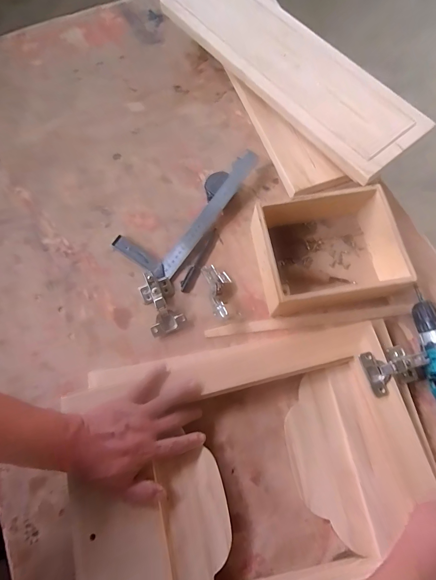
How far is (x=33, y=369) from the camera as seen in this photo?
491mm

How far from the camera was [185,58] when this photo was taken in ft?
2.30

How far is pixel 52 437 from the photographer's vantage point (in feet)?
1.17

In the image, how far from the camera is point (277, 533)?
0.42 metres

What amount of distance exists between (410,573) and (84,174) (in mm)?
757

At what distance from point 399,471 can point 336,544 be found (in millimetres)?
130

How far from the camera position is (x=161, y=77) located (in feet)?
2.26

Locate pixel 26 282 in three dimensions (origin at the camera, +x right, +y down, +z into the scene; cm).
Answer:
(-33.5, -1.4, 53.7)

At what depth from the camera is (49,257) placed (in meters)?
0.56

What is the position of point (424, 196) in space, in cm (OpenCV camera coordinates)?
(93.5, -42.2, 138.8)

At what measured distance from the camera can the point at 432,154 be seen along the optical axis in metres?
1.43

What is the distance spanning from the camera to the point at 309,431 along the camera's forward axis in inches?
18.07

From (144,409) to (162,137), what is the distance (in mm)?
529

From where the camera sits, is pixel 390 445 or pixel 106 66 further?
pixel 106 66

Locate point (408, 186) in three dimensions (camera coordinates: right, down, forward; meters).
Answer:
(0.803, -0.437, 1.291)

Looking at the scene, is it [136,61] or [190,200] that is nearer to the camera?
[190,200]

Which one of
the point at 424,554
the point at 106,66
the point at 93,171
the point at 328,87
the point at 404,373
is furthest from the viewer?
the point at 106,66

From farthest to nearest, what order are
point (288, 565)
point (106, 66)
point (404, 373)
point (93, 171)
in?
point (106, 66), point (93, 171), point (404, 373), point (288, 565)

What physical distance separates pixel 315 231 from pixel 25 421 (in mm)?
519

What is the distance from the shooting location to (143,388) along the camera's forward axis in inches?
17.23

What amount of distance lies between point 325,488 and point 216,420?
7.03 inches

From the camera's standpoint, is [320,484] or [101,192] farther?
[101,192]

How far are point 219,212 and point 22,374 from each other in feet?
1.41
